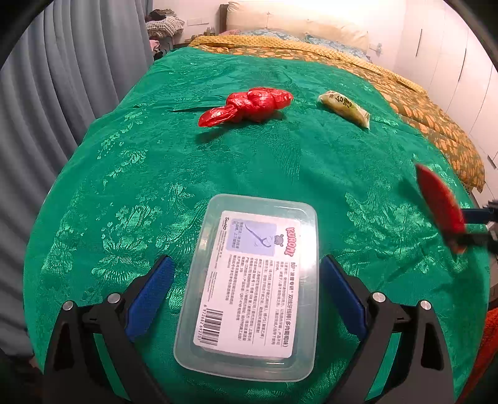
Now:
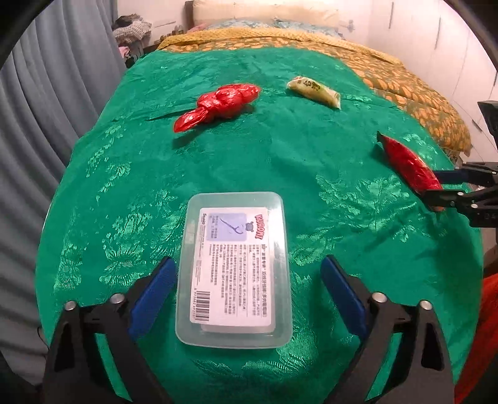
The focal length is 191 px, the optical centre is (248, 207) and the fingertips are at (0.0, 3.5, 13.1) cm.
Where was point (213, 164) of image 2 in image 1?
[238, 166]
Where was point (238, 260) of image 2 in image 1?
[262, 277]
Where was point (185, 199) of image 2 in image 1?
[203, 199]
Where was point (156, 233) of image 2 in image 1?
[164, 231]
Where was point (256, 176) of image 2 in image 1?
[283, 186]
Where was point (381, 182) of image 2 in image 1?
[406, 209]
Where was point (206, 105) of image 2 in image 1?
[236, 103]
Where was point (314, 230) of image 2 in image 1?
[340, 252]
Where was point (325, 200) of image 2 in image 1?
[353, 221]
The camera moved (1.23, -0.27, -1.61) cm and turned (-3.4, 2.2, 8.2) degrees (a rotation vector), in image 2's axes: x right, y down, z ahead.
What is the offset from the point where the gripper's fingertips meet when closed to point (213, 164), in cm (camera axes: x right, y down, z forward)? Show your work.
Match in image 1: (238, 166)
Lens distortion: small
Without the rotation = (238, 166) rotated by (3.4, -2.2, -8.2) degrees = (224, 156)
Parallax in x = 224 − 213 = 11 px
Pixels from centre = 224 − 248 = -24 px
Depth = (focal length × move right − pixels from centre × move ahead) / parallax = (191 × 1.23 − (-24) × (-1.61)) / 11 = (234.93 − 38.64) / 11 = 196.29 / 11 = 17.8 cm
Right of the camera = (x − centre x) × depth / focal length = (213 − 248) × 17.8 / 191 = -3.3 cm
Down from the camera = (y − centre y) × depth / focal length = (164 − 207) × 17.8 / 191 = -4.0 cm
Offset = (right, down, depth) − fingertips = (-3.3, -4.0, 17.8) − (0.0, 3.5, 13.1) = (-3.3, -7.5, 4.7) cm
Would the fingertips close on that exact spot? no
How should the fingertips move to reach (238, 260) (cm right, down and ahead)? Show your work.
Match in image 1: (262, 277)
Lens distortion: too large to triangulate
Depth ≈ 9.6 cm
Right of the camera = (x − centre x) × depth / focal length = (238 − 248) × 9.6 / 191 = -0.5 cm
Down from the camera = (y − centre y) × depth / focal length = (260 − 207) × 9.6 / 191 = 2.7 cm
Offset = (right, down, depth) − fingertips = (-0.5, 2.7, 9.6) − (0.0, 3.5, 13.1) = (-0.5, -0.8, -3.5) cm
Would the fingertips close on that exact spot? maybe
